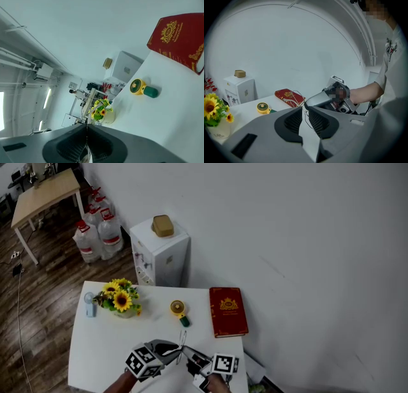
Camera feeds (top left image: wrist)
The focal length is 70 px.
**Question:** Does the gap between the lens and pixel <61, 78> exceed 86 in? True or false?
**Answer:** true

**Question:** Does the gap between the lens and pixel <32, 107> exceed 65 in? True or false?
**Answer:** true

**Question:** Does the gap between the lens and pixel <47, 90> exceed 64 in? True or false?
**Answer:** true

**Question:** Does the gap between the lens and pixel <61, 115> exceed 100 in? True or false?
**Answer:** true

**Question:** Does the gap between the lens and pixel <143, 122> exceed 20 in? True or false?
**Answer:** false

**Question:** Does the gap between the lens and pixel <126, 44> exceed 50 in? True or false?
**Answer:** false

